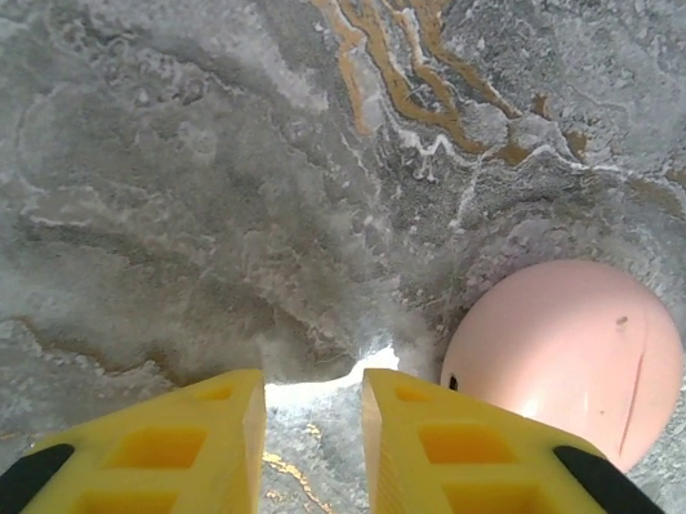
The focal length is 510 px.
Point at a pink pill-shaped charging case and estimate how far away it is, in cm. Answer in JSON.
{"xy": [570, 345], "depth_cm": 8.8}
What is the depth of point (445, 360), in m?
0.103
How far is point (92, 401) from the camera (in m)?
0.089
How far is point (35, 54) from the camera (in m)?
0.073
